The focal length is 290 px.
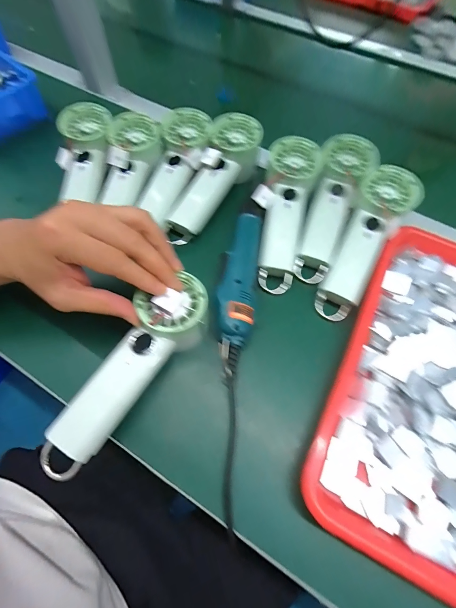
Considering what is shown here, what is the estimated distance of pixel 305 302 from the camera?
33.0 cm

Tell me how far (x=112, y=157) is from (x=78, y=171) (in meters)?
0.06

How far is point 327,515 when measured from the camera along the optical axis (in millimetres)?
222

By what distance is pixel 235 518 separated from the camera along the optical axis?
0.24 m

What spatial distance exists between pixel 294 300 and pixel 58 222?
24.0 centimetres

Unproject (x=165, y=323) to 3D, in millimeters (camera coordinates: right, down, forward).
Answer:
(-56, 18, 259)

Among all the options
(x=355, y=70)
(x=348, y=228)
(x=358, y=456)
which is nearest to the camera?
(x=358, y=456)

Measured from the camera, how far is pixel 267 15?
686 mm

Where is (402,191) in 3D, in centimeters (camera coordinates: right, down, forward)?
(20.6, -13.3, 34.0)

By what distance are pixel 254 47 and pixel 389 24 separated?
0.39m

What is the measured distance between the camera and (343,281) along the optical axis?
1.046ft

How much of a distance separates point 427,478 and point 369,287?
0.18 metres

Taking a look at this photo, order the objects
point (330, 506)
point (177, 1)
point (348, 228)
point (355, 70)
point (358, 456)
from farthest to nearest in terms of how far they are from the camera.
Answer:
point (355, 70)
point (177, 1)
point (348, 228)
point (358, 456)
point (330, 506)

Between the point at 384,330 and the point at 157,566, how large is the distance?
37.3 cm

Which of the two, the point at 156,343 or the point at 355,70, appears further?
the point at 355,70

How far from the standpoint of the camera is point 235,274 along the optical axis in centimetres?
30.8

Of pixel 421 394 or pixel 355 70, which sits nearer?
pixel 421 394

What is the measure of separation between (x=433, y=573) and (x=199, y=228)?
0.38 metres

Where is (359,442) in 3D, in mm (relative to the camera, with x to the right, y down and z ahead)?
(117, 124, 259)

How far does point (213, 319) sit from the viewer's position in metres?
0.30

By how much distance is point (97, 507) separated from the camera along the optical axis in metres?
0.34

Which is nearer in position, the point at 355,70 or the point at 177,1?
the point at 177,1

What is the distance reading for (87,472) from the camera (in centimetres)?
34.4
